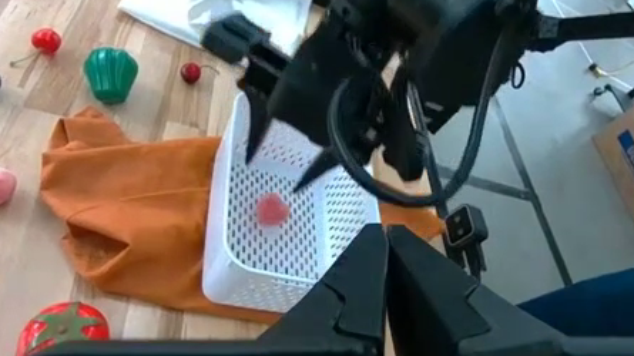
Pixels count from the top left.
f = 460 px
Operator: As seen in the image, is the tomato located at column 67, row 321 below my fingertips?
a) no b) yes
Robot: b)
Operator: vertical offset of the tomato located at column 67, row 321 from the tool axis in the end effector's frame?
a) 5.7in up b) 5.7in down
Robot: b)
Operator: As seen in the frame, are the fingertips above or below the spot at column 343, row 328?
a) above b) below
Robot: a)
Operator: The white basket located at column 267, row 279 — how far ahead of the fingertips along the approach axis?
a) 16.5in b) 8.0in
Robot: b)
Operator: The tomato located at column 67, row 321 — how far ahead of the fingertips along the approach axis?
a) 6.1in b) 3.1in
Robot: a)
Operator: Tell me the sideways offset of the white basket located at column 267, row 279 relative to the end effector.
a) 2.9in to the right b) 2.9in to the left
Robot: b)
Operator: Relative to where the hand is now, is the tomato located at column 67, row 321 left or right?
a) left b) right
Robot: a)
